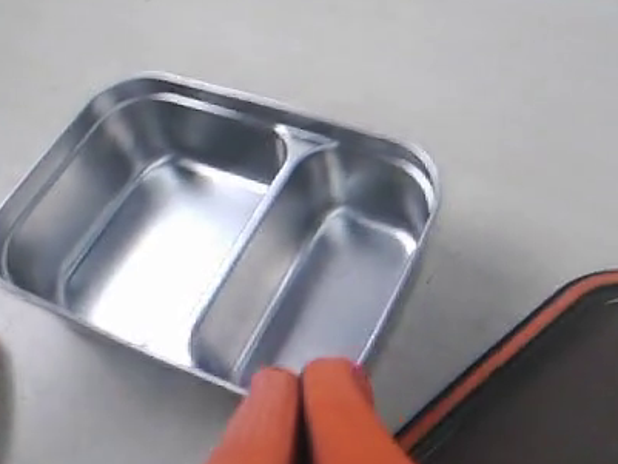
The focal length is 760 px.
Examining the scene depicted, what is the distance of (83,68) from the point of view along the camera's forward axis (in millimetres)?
552

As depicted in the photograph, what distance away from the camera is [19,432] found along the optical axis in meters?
0.402

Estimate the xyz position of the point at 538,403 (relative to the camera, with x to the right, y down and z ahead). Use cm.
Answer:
(10.7, 8.0, 36.0)

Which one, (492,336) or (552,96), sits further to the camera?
(552,96)

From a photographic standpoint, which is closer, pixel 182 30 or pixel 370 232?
pixel 370 232

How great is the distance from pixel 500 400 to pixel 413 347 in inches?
1.94

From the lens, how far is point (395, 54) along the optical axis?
504mm

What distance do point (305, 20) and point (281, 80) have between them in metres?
0.059

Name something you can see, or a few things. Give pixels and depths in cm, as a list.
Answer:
- steel lunch box (218, 228): 44.9 cm

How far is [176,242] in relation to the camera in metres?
0.449

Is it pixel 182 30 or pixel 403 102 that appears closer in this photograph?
pixel 403 102

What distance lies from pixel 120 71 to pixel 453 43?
9.23 inches

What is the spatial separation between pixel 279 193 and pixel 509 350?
5.42 inches

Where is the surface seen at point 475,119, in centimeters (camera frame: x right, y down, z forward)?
(10.1, -6.9, 46.3)

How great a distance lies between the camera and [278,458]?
0.290ft

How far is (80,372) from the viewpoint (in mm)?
415

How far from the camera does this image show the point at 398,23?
520 millimetres

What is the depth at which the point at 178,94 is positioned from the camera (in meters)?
0.441
